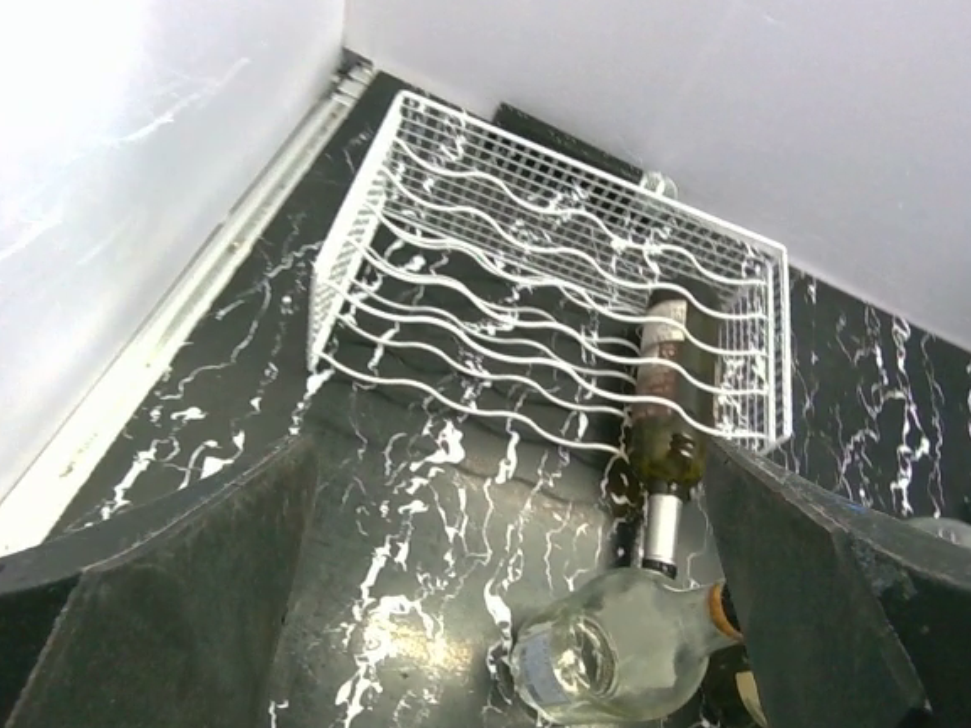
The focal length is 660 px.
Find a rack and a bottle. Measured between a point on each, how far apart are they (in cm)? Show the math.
Rack: at (488, 268), depth ≈ 67.6 cm
Bottle: at (619, 651), depth ≈ 39.9 cm
Difference across the image ≈ 29.1 cm
Depth difference = 67.6 - 39.9 = 27.7 cm
Distance = sqrt(difference across the image^2 + depth difference^2) = sqrt(29.1^2 + 27.7^2) = 40.2 cm
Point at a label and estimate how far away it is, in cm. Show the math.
Pixel: (543, 688)
Edge pixels: (530, 636), (550, 706)
Span in pixels = sqrt((550 - 530)^2 + (706 - 636)^2) = 73 px
Actual span ≈ 4.7 cm
Depth = focal length * actual span / span in pixels = 660 * 4.7 / 73 = 42.5 cm
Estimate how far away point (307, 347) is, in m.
0.53
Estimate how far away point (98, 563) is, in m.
0.08
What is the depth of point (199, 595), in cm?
9.5
